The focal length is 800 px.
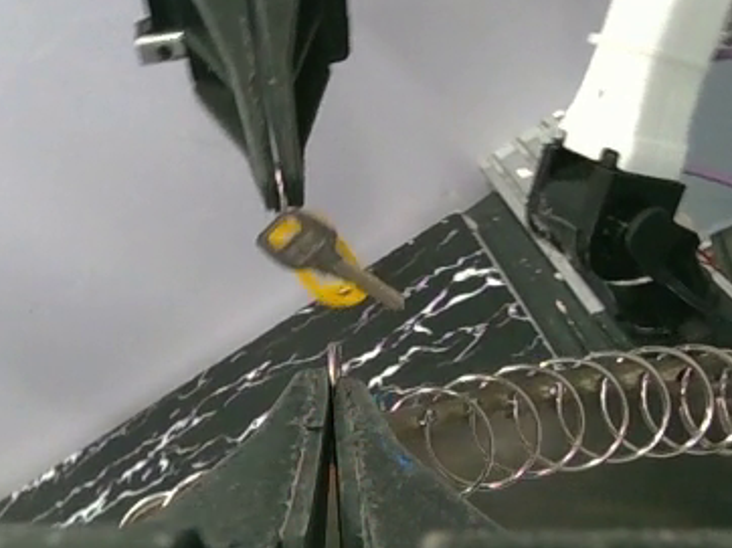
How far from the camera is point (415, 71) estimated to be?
73.5 cm

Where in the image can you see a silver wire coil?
[619, 411]

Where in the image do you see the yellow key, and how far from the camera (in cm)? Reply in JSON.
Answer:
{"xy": [316, 259], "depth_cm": 25.6}

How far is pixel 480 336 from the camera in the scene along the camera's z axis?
0.647 metres

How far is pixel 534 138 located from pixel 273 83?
0.590 meters

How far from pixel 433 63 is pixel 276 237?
529 millimetres

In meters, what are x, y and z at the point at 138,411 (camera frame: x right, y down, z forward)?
(-0.248, 0.150, 0.851)

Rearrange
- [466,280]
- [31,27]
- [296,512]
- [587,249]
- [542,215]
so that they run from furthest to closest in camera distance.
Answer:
[466,280], [31,27], [542,215], [587,249], [296,512]

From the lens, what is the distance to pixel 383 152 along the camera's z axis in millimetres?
774

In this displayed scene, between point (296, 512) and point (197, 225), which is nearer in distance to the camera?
point (296, 512)

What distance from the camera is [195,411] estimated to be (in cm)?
78.0

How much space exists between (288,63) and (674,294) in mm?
367

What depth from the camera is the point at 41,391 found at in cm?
83.0

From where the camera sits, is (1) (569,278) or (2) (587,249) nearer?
(2) (587,249)

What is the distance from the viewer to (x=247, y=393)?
2.483 feet

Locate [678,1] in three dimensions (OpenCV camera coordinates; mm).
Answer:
(168, -147, 434)

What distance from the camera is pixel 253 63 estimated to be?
24.3 centimetres

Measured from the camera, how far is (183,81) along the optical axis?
676mm

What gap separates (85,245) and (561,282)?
43.5cm
